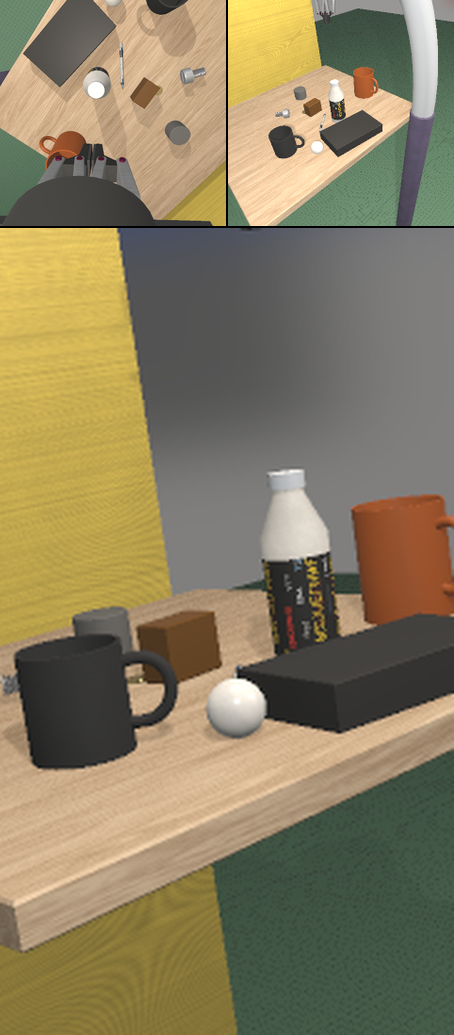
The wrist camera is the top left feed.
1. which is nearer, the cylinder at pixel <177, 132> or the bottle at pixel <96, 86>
The bottle
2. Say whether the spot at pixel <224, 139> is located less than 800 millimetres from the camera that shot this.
Yes
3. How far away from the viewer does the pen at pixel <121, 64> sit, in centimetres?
49.7 centimetres
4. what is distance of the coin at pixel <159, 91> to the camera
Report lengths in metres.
0.529 metres
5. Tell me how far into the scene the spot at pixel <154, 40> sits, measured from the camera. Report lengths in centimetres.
49.2 centimetres
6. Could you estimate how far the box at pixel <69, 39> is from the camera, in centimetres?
44.6 centimetres
